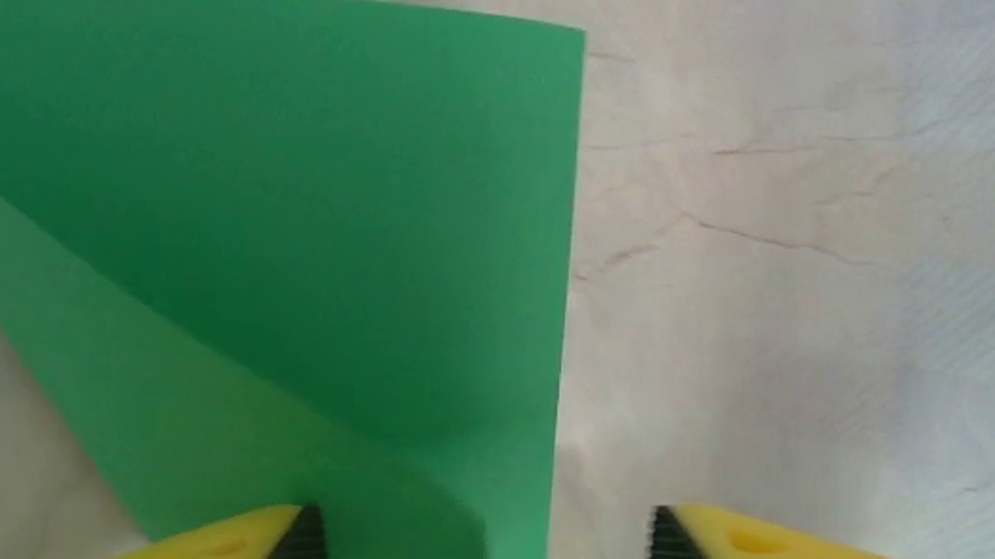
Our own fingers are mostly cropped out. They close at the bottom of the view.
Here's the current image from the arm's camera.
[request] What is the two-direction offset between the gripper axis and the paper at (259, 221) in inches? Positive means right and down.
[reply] [-1.2, -1.2]
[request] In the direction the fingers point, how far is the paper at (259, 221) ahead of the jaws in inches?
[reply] 1.1
